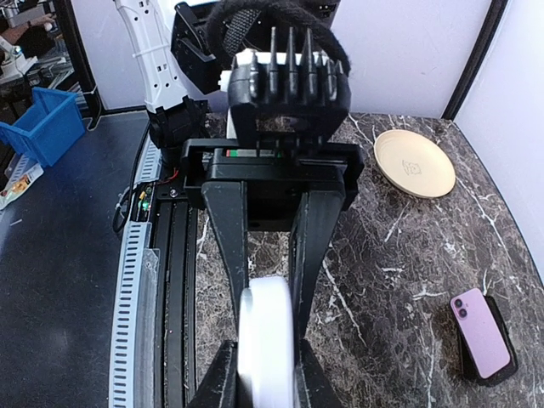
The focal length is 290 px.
the point at (137, 269) observed depth: 16.7 inches.
the point at (178, 61)-to-point at (437, 332) depth gap: 5.5 inches.
3D dist the point at (505, 141) to the point at (177, 173): 30.7 inches.
depth reading for the point at (505, 141): 21.7 inches.
